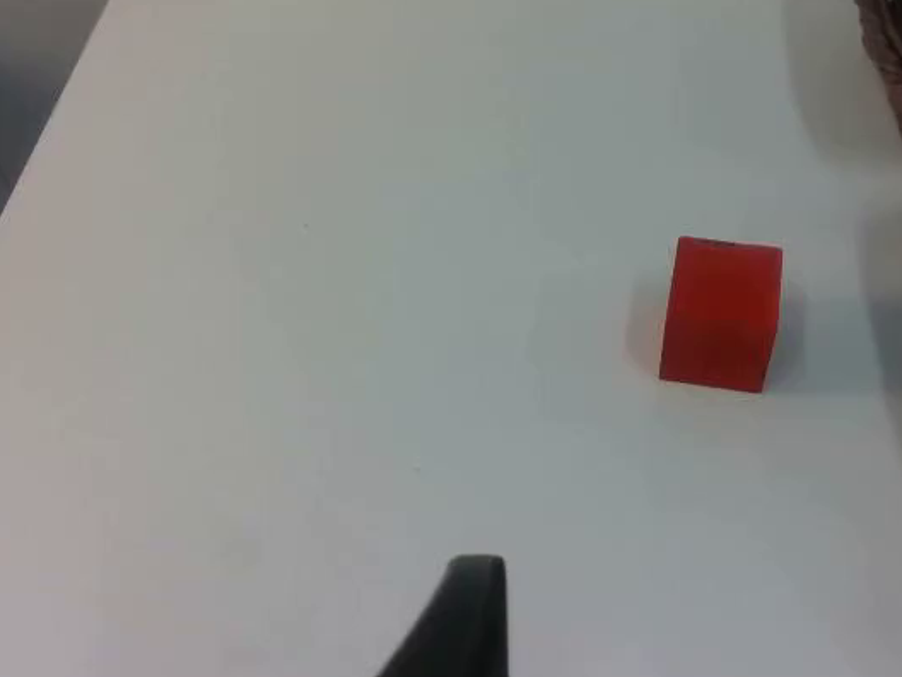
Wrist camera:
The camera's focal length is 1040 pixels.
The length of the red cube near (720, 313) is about 6.8 cm.
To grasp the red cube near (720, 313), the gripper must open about 4.8 cm.
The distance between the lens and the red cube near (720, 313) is 45.9 cm.
